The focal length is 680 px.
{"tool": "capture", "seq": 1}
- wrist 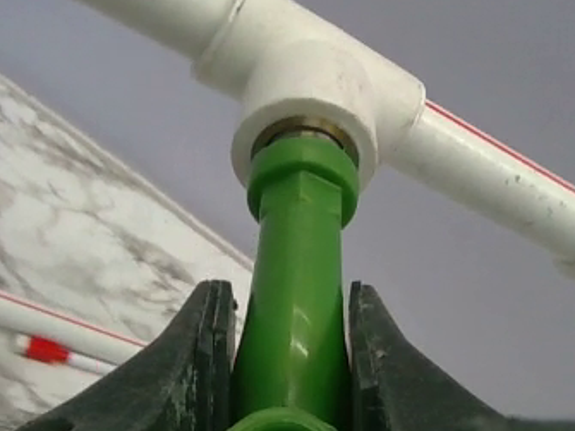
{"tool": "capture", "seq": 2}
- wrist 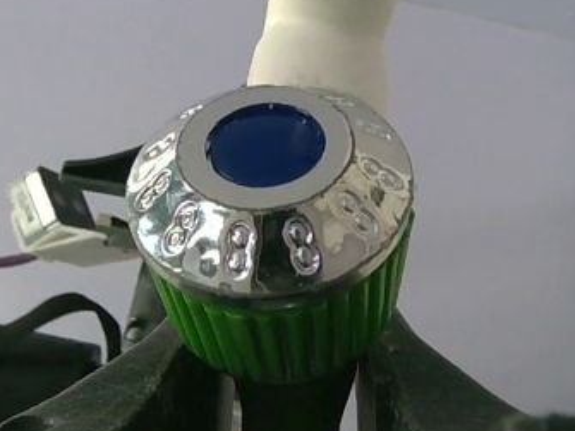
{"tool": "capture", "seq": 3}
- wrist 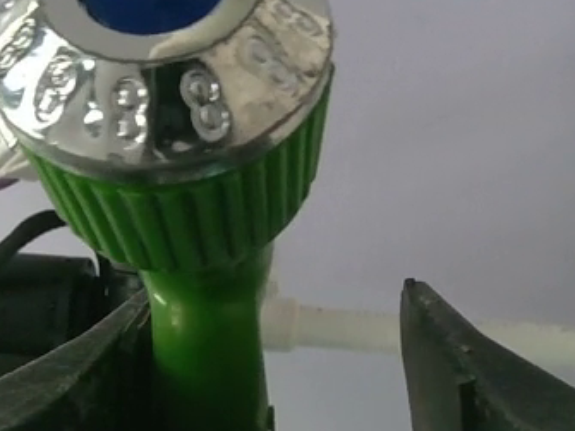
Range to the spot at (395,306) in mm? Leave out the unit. 644
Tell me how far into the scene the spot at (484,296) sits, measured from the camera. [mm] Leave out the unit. 646
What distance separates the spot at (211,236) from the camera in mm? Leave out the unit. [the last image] 83
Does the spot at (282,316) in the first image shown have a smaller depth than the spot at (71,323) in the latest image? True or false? true
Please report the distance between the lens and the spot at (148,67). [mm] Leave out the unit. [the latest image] 76
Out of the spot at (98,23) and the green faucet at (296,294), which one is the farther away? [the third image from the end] spot at (98,23)
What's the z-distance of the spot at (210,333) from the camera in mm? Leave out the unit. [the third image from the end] 110
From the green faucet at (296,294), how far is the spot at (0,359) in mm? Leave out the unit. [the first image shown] 453
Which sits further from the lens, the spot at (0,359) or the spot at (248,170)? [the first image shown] spot at (0,359)
